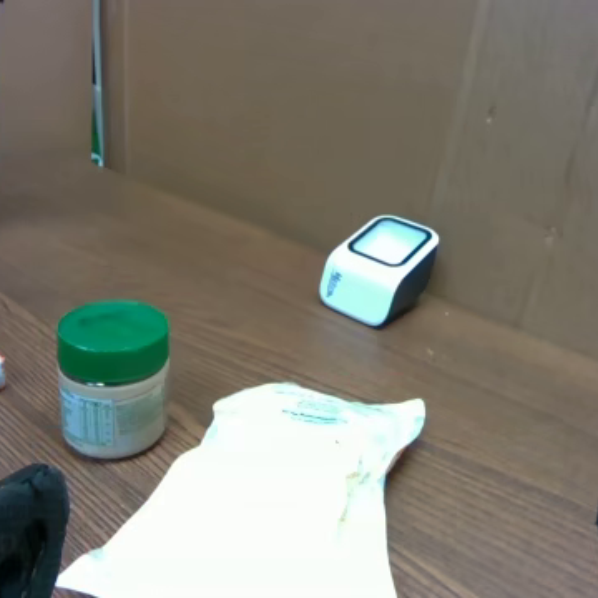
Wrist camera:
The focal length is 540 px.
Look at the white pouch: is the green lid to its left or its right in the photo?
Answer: Left.
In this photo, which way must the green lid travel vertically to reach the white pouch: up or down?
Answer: Down.
